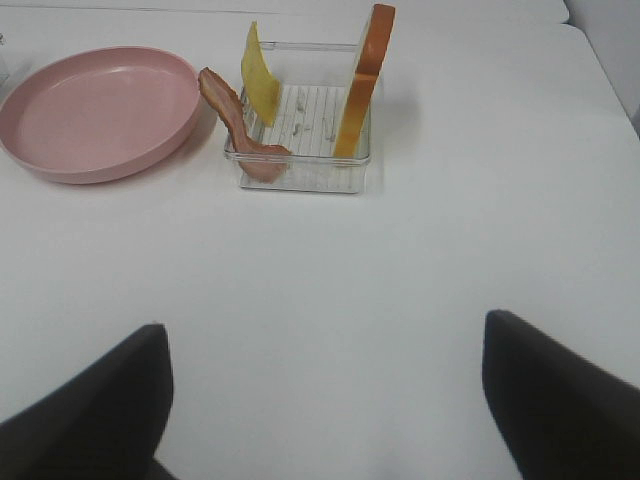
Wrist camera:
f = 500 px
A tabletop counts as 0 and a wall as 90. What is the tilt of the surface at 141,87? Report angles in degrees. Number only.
4
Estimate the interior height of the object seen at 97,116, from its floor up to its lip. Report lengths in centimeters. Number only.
2.4
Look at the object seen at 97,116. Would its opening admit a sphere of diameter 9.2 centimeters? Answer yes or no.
yes
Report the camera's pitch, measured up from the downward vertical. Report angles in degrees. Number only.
38
